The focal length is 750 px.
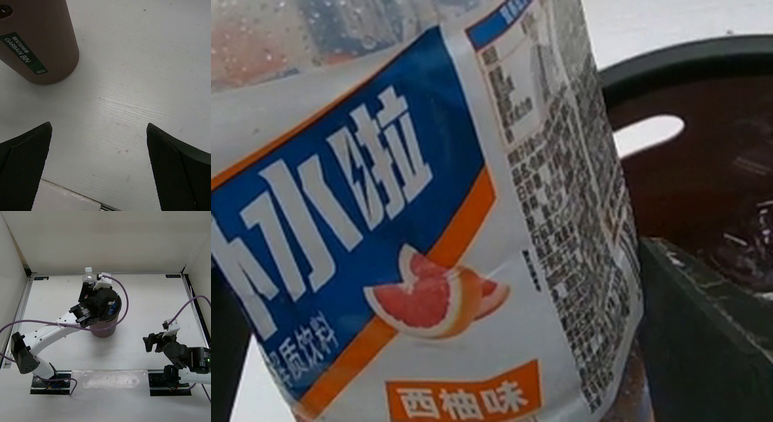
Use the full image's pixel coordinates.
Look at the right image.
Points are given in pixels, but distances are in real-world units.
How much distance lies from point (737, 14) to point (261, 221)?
0.45 meters

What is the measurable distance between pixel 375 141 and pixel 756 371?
55 millimetres

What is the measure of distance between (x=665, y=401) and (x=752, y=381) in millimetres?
43

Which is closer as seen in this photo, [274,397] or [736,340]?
[736,340]

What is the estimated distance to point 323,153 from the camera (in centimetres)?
9.9

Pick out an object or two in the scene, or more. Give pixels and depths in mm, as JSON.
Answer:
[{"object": "blue label", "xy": [361, 145], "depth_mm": 98}]

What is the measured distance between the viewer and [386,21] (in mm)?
93

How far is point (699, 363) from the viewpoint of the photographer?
11.2 centimetres

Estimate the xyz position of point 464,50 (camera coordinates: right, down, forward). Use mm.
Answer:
(-4, -21, 95)

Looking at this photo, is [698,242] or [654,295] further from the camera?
[698,242]

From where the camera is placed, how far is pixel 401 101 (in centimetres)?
9.6

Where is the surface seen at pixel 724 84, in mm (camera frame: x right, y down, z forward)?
(66, -36, 210)

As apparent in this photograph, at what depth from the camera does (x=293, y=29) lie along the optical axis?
0.309 ft

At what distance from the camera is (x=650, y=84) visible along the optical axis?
0.21 m

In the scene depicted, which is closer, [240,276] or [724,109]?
[240,276]

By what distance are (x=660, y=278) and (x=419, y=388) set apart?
0.05 meters

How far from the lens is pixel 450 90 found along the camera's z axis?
0.10 metres

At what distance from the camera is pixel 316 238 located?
0.341 feet
